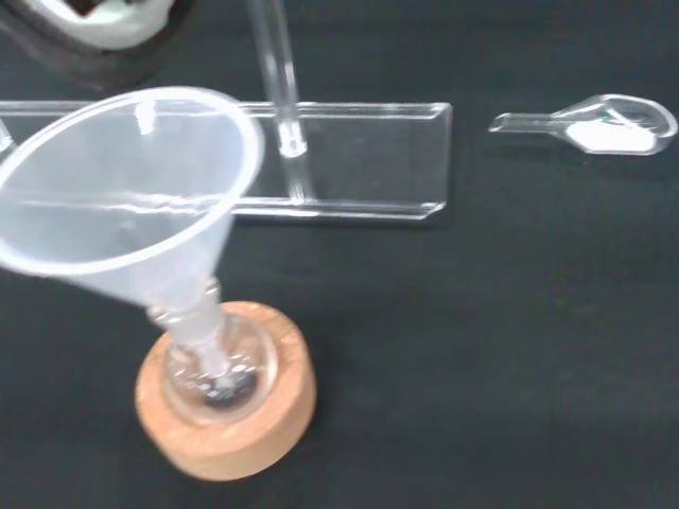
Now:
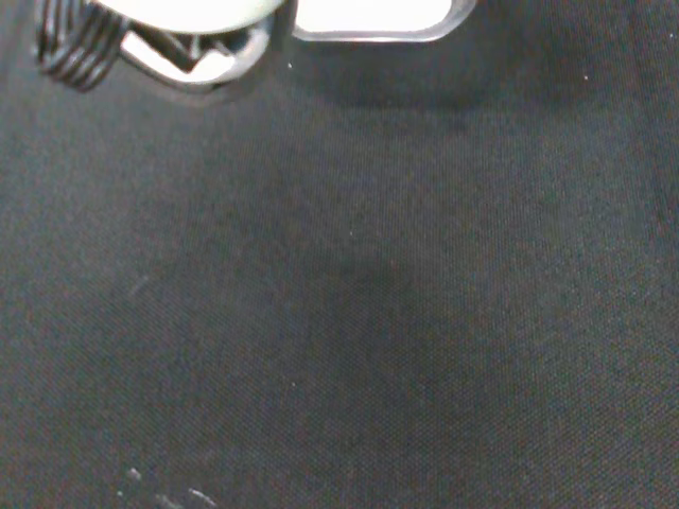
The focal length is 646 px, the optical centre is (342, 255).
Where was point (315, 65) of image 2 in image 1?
[599, 161]
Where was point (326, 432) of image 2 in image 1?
[637, 289]
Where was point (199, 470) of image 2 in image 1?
[587, 300]
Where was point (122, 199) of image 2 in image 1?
[524, 210]
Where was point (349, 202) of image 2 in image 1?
[627, 212]
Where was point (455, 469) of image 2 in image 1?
out of view
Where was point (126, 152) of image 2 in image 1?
[520, 192]
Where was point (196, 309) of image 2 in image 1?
[569, 248]
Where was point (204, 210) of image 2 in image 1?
[562, 214]
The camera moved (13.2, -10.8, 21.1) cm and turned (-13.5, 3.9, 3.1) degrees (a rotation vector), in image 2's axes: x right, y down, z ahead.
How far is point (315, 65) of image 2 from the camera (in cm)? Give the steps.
Same point in image 1: (599, 161)
Lens distortion: small
Corrected for the turn = (599, 161) rotated by (13.5, -3.9, -3.1) degrees = (555, -12)
Parallax in x = 555 - 315 = 240 px
Pixels from centre = 555 - 342 = 213 px
Depth = (focal length * move right - pixels from centre * move ahead) / parallax = (646 * 13.2 - 213 * 21.1) / 240 = (8527.2 - 4494.3) / 240 = 4032.9 / 240 = 16.8 cm
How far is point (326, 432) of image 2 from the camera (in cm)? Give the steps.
Same point in image 1: (637, 289)
Lens distortion: small
Corrected for the turn = (637, 289) rotated by (13.5, -3.9, -3.1) degrees = (587, 122)
Parallax in y = 122 - 432 = -310 px
Pixels from centre = 122 - 255 = -133 px
Depth = (focal length * move down - pixels from centre * move ahead) / parallax = (646 * (-10.8) - (-133) * 21.1) / (-310) = (-6976.8 - (-2806.3)) / (-310) = -4170.5 / (-310) = 13.5 cm
